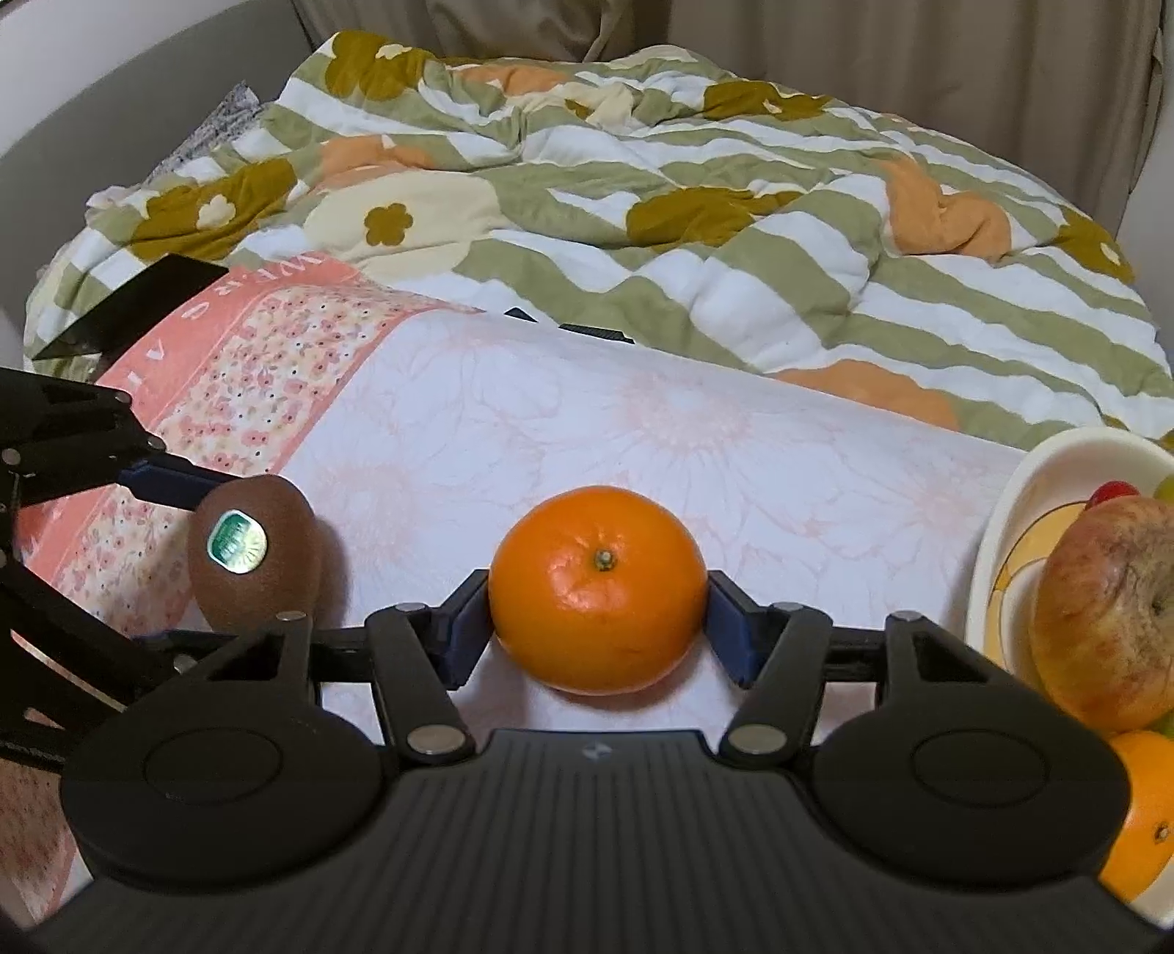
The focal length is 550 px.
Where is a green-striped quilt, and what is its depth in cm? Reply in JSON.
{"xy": [679, 203], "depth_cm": 58.9}
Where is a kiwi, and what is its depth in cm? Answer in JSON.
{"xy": [254, 538], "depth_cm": 14.5}
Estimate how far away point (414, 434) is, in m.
0.215
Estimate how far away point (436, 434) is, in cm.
21.4
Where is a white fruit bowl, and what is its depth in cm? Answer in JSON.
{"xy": [1045, 494], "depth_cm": 15.2}
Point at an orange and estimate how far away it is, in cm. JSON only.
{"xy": [596, 581], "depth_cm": 11.7}
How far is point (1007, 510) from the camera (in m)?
0.136
